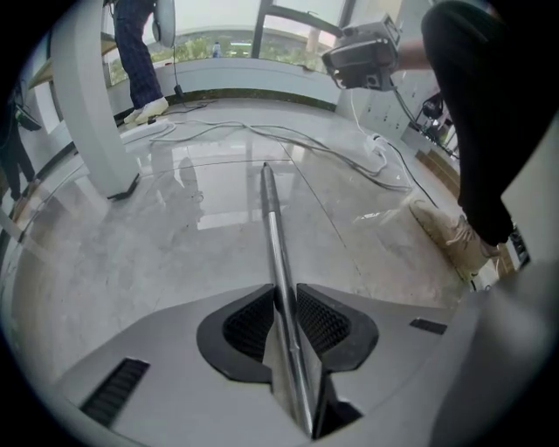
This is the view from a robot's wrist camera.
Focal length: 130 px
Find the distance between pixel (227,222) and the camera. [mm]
150 millimetres
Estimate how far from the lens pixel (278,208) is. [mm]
165 millimetres
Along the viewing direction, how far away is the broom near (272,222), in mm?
152 millimetres
